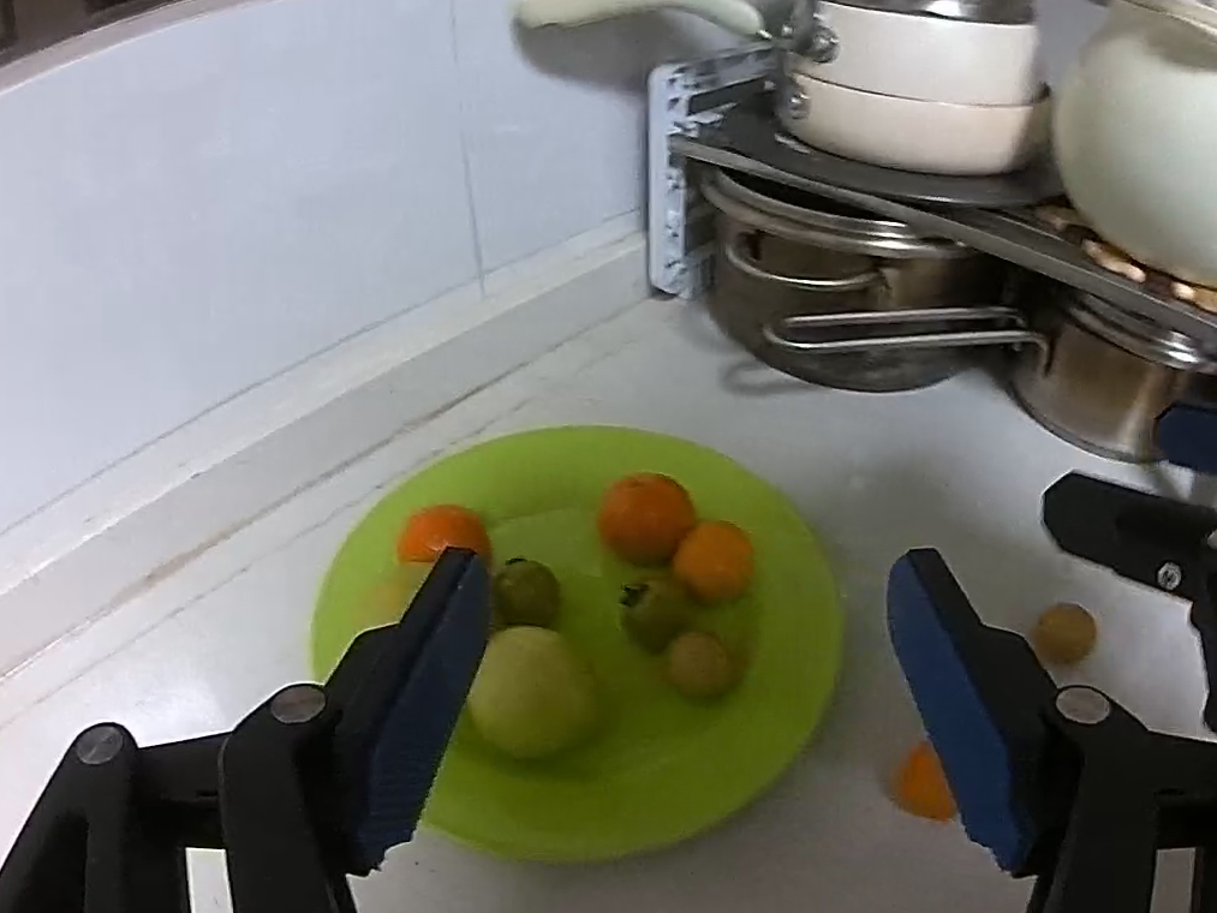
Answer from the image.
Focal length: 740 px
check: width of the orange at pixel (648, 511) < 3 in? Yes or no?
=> Yes.
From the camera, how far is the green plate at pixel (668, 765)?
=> It's 9.5 in away.
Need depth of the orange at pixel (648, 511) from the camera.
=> 12.3 in.
